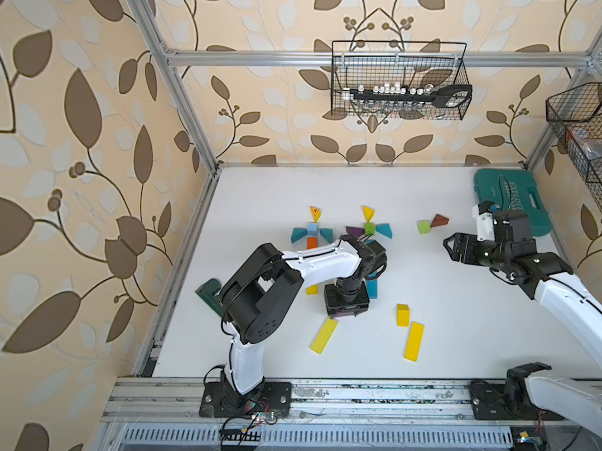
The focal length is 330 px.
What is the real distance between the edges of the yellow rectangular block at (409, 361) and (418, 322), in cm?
9.6
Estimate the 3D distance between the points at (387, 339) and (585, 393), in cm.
42.9
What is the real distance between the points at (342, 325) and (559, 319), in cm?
50.9
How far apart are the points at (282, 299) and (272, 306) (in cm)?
1.7
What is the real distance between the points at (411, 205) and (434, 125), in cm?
29.2
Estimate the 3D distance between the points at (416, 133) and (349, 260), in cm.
66.6
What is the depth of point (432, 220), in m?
1.045
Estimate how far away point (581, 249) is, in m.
0.980
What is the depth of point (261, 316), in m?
0.492
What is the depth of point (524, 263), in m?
0.580
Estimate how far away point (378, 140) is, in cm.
118.6
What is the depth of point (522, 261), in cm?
58.3
